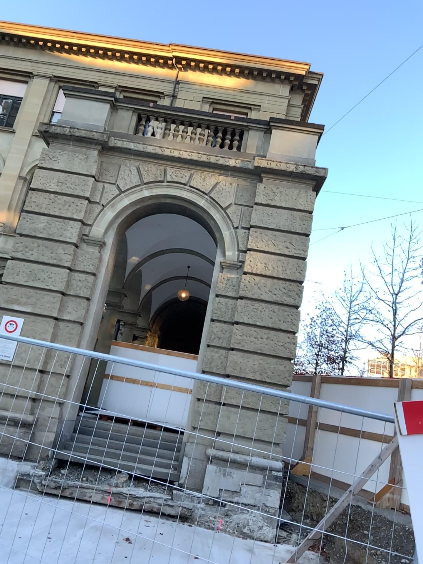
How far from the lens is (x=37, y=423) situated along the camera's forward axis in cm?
295

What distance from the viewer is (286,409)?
251 centimetres

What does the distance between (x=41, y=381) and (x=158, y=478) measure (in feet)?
3.27

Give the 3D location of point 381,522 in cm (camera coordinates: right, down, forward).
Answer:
(82, 118, 225)

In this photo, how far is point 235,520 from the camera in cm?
246

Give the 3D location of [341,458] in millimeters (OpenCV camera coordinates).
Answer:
(660, 920, 2371)

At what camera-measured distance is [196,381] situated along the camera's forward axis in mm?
2707

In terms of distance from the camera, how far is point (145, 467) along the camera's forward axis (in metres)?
2.64

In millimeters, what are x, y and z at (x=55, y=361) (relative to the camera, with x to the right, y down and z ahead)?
(-1007, 552, 3037)

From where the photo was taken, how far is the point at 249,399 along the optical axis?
258 centimetres

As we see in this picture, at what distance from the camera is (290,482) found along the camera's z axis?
7.97ft

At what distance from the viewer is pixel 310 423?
8.11 feet

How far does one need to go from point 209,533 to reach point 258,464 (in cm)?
42

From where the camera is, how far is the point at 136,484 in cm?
263
